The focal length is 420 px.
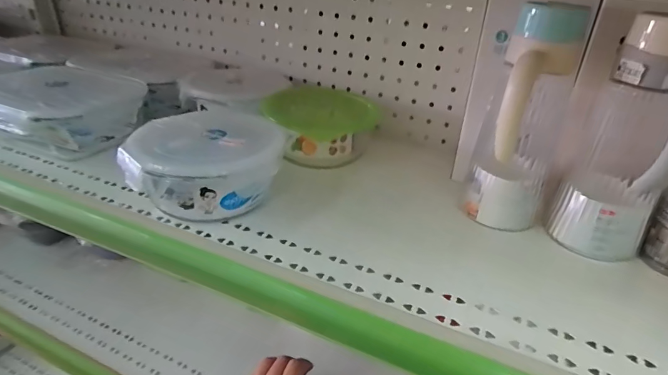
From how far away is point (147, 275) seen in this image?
67.1cm

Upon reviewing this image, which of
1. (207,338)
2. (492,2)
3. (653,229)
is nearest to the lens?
(653,229)

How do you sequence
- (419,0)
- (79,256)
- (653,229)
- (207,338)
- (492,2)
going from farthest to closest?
(79,256) → (207,338) → (419,0) → (492,2) → (653,229)

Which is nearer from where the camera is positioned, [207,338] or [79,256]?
[207,338]

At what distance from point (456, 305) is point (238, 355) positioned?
374 mm

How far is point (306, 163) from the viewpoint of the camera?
51.2 cm

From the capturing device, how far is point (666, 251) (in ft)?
1.183

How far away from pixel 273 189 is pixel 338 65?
26.0 cm

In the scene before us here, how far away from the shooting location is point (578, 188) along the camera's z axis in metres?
0.391

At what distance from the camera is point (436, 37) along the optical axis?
0.531 meters

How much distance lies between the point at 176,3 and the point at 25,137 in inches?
13.25

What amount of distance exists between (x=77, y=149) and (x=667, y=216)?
61.0cm

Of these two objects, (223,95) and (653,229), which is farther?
(223,95)

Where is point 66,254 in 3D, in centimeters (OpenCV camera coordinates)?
(-47.1, 11.8, 73.2)

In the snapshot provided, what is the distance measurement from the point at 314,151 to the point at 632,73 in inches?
12.56

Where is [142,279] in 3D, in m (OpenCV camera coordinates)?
(-0.307, 0.147, 0.668)

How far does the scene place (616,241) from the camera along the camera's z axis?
37.0 cm

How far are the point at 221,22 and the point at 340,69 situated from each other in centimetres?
22.6

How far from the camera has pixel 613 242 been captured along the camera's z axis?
1.216 ft

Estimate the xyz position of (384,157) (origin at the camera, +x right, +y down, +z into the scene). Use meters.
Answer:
(0.064, -0.039, 0.533)

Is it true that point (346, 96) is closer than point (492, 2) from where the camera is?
No

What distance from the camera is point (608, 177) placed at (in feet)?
1.248

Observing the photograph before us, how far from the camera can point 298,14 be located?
59.7 cm
